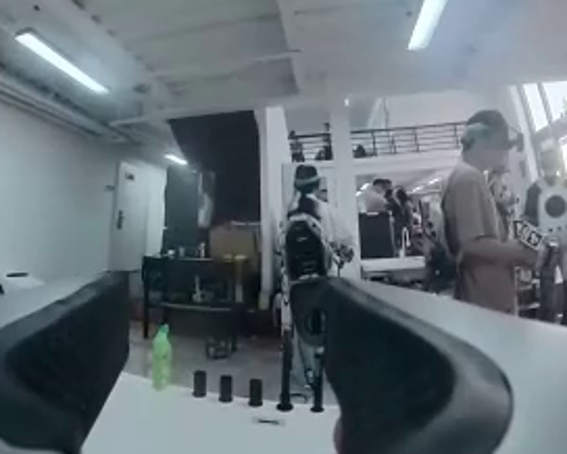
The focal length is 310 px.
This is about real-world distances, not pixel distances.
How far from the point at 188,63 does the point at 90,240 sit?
3023 millimetres

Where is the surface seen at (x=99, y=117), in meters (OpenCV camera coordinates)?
(-2.523, -1.379, 3.638)

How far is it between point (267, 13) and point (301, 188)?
1.414 m

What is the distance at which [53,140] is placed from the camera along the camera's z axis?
3.261 meters

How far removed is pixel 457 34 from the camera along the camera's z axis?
249.7 cm

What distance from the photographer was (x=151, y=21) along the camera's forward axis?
200.5cm

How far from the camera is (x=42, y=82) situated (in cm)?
266.7

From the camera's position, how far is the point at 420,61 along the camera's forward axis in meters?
3.031

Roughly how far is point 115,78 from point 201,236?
6.852ft

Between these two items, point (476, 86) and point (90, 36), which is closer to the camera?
point (90, 36)

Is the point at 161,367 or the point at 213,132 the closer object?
the point at 161,367

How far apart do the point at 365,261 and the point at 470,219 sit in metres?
2.154

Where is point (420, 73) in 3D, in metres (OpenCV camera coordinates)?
(1.634, -1.646, 3.227)

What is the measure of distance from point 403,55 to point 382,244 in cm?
202.0

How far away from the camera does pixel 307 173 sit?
2232 millimetres

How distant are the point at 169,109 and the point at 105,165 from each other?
171.5 cm

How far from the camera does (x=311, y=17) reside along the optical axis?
217.4 centimetres

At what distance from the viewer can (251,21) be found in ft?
7.119

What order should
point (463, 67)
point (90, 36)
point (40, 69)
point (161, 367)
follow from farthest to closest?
point (463, 67) > point (40, 69) > point (90, 36) > point (161, 367)

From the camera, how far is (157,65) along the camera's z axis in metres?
2.748

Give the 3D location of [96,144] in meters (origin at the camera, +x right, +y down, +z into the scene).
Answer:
(-2.811, -1.111, 4.113)

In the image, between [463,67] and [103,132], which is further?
[103,132]

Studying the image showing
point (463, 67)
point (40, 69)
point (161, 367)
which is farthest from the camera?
point (463, 67)
